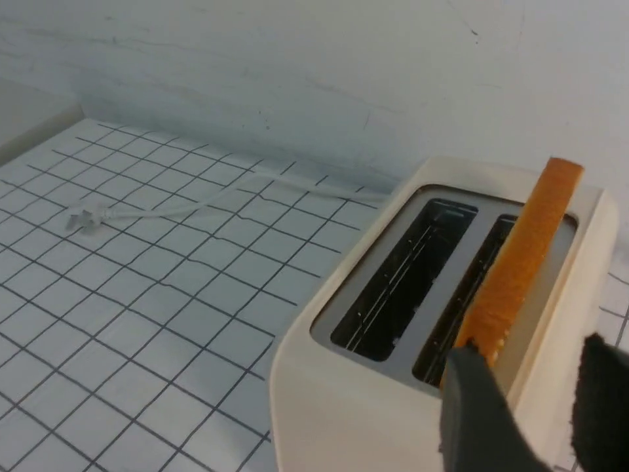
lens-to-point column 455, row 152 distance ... 60.2 cm
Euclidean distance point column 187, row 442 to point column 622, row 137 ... 42.6 cm
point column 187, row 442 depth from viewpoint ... 44.6 cm
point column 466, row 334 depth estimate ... 23.1 cm
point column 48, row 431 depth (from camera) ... 47.7 cm
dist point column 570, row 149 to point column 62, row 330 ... 50.3 cm
